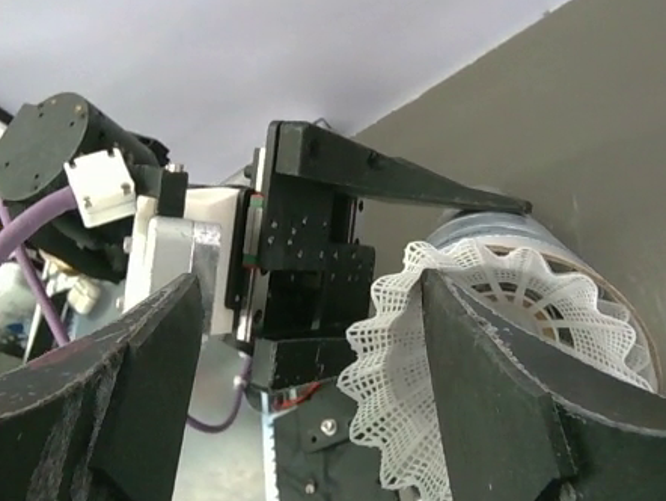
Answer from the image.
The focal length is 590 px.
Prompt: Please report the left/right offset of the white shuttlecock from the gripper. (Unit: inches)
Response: 0.9 right

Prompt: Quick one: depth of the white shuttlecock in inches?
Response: 6.2

